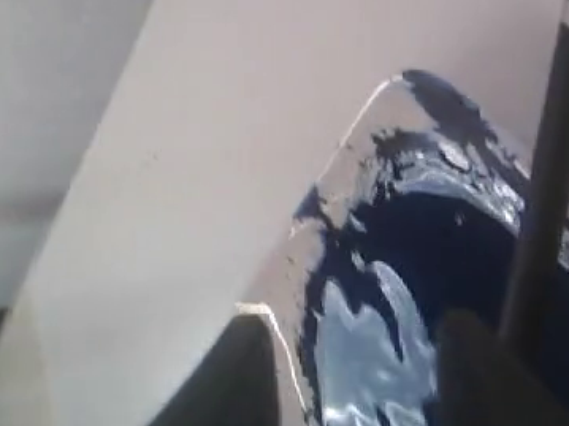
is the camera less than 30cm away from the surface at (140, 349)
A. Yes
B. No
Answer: B. No
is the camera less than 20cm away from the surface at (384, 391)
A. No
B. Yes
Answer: A. No
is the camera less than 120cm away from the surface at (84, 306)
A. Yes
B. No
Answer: A. Yes
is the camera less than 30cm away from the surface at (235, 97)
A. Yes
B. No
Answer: B. No
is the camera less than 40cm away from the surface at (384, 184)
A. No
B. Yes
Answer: B. Yes
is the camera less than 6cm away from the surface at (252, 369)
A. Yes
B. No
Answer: B. No
